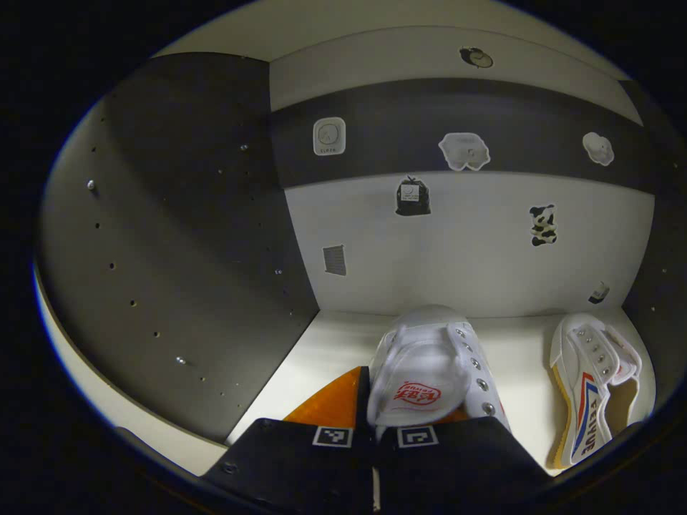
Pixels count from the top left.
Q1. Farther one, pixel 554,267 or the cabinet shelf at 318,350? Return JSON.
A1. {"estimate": "cabinet shelf at 318,350"}

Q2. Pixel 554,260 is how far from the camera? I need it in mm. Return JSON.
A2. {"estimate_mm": 178}

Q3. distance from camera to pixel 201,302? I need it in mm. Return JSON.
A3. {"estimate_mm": 156}

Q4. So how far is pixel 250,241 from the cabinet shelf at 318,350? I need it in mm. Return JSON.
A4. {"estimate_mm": 182}

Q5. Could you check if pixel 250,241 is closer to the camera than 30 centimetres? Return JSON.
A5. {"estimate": true}

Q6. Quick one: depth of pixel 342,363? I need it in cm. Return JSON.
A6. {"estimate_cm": 25.4}

